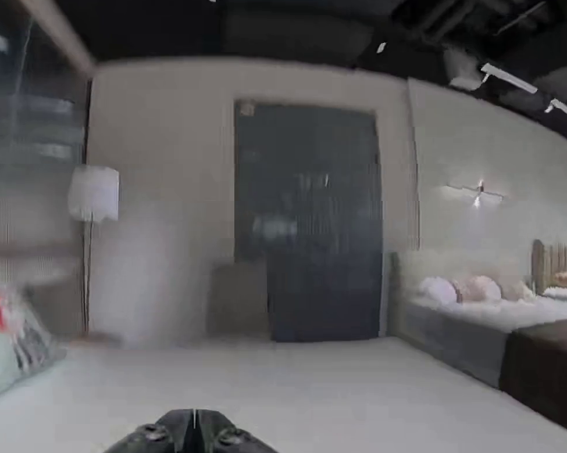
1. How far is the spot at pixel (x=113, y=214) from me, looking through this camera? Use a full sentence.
The spot at pixel (x=113, y=214) has a depth from the camera of 2.09m.
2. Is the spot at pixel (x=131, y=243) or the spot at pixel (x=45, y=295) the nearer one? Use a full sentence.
The spot at pixel (x=131, y=243) and the spot at pixel (x=45, y=295) differ in depth, and the closer of them is the spot at pixel (x=45, y=295).
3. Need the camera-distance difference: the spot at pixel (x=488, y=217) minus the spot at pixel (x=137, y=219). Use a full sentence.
The spot at pixel (x=488, y=217) is farther from the camera than the spot at pixel (x=137, y=219) by 0.82m.
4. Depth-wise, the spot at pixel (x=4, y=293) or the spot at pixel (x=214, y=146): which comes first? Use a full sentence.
Between the spot at pixel (x=4, y=293) and the spot at pixel (x=214, y=146), the one that comes first in depth is the spot at pixel (x=4, y=293).
